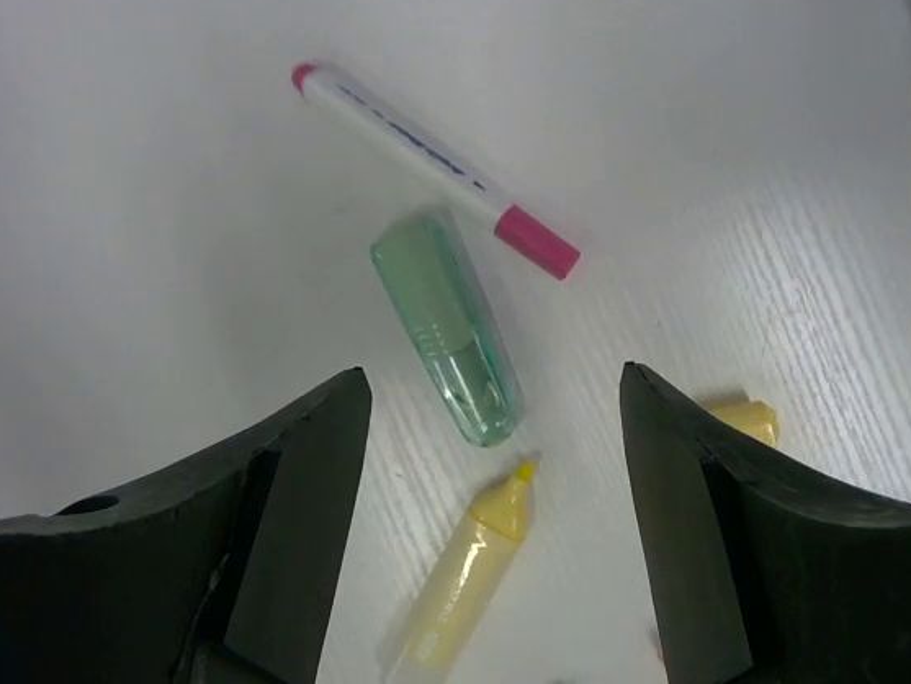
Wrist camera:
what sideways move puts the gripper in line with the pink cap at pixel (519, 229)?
That's 0.6 centimeters right.
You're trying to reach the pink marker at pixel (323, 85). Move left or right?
Looks like left.
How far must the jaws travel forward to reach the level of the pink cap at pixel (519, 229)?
About 8.0 centimeters.
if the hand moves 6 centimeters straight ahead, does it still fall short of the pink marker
yes
